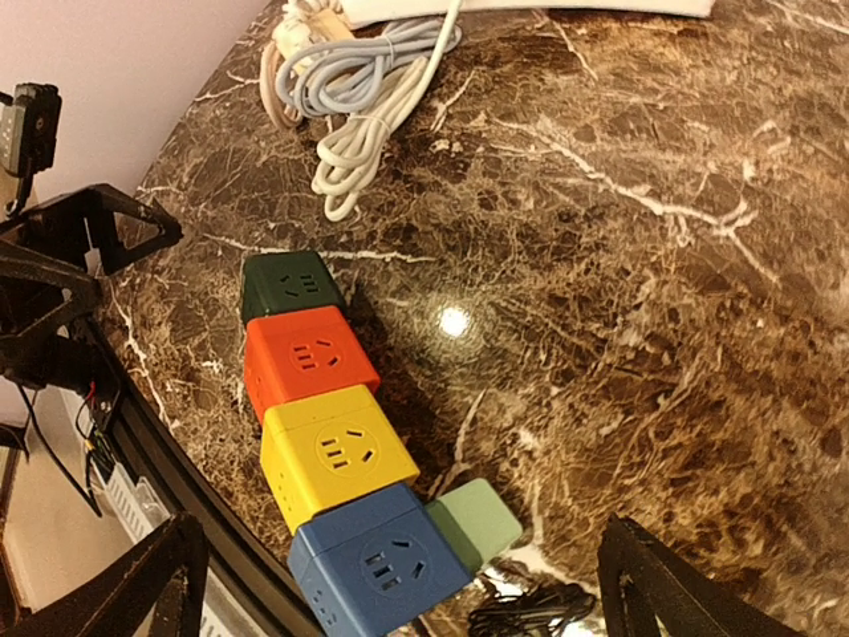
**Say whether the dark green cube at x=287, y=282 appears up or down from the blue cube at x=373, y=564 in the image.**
up

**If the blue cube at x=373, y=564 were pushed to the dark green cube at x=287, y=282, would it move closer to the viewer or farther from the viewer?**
farther

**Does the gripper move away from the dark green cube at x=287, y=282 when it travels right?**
yes

